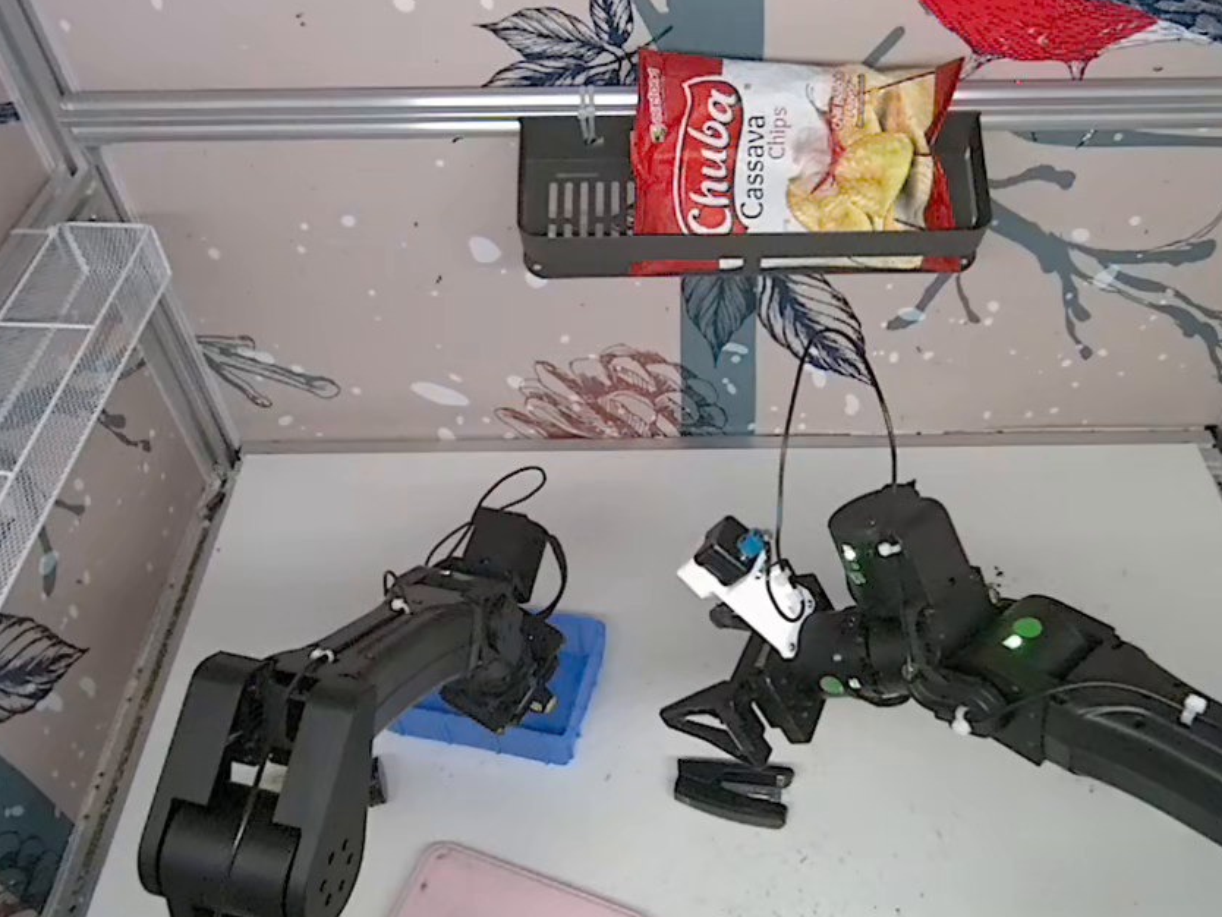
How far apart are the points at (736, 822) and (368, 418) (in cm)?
65.0
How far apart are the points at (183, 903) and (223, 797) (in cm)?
5.3
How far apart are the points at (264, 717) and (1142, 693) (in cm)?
45.2
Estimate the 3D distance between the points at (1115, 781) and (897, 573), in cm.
15.6
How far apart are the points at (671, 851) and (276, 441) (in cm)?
70.1
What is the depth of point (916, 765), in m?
0.965
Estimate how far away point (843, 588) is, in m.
1.097
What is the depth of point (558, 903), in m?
0.875
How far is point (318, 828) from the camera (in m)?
0.514
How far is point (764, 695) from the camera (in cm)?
67.2
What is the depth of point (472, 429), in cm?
126.7
